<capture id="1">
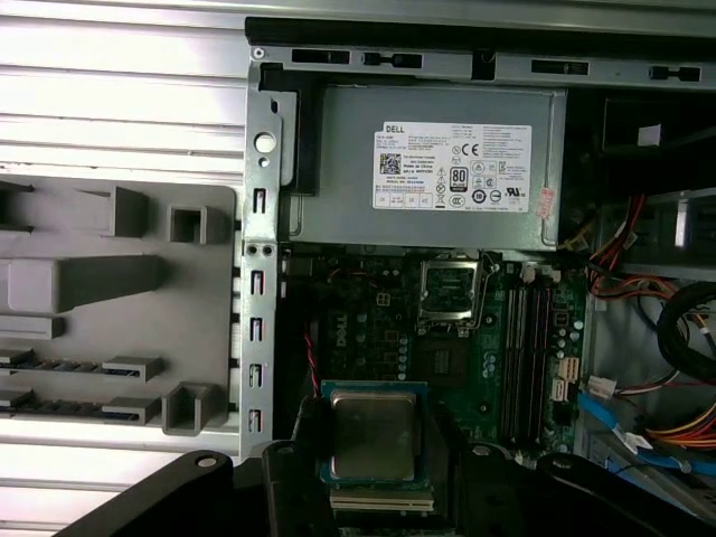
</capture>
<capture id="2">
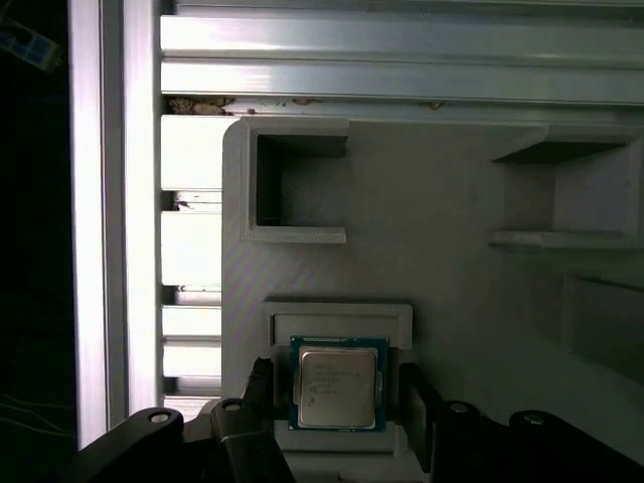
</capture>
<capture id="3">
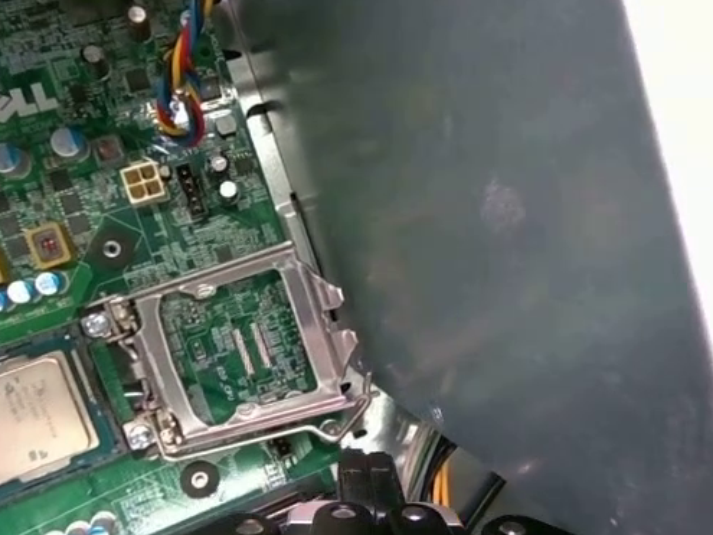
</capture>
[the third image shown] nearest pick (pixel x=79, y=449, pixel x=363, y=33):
Pixel x=363, y=33.
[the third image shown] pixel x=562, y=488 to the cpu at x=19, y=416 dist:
6 in.
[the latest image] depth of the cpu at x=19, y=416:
6 in.
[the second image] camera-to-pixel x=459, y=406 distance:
4 in.
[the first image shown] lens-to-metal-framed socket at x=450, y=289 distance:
14 in.
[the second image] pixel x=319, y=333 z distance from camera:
6 in.
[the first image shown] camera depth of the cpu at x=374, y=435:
6 in.
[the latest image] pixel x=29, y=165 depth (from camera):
6 in.
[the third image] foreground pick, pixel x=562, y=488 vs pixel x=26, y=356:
Pixel x=562, y=488.
